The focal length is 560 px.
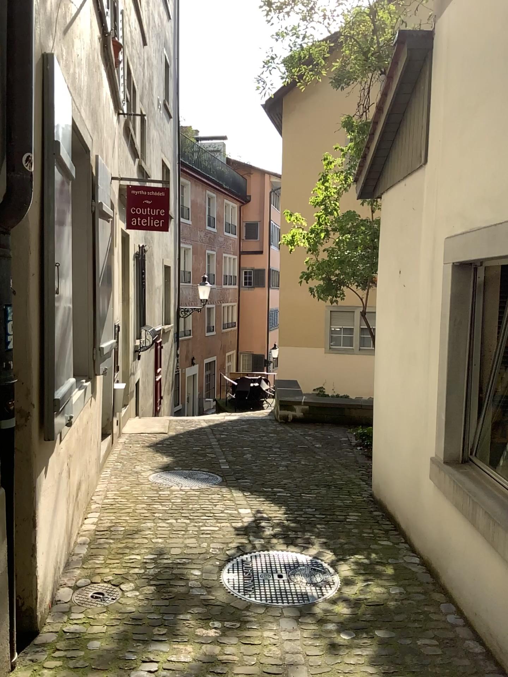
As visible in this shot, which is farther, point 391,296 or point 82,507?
point 391,296

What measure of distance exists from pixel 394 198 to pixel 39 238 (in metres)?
2.95

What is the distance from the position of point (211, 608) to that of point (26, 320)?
1.74 meters

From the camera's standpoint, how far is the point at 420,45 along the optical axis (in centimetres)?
375

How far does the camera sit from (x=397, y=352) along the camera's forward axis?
14.2 feet

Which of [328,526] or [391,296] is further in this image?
[391,296]

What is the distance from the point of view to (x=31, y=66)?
2.25m

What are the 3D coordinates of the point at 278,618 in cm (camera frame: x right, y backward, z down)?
(12, -286, 143)

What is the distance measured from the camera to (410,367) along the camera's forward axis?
3.93m

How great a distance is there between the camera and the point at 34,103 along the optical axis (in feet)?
7.52

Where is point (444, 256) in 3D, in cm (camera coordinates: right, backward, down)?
(107, -319, -45)

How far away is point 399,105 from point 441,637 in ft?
11.6

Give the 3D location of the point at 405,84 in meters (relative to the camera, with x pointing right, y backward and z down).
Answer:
(1.09, -4.09, -1.83)

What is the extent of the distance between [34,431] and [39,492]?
1.10 feet

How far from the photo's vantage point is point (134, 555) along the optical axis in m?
3.56

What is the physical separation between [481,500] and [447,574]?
682 mm

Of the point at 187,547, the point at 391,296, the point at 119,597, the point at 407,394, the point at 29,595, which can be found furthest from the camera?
the point at 391,296

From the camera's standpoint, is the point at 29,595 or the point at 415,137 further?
the point at 415,137

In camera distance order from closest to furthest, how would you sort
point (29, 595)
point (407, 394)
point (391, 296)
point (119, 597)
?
point (29, 595)
point (119, 597)
point (407, 394)
point (391, 296)

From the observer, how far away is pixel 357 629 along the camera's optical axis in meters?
2.77

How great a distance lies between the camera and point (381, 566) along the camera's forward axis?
11.5 ft

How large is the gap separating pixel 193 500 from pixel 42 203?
2966 mm

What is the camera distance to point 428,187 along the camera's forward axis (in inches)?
140
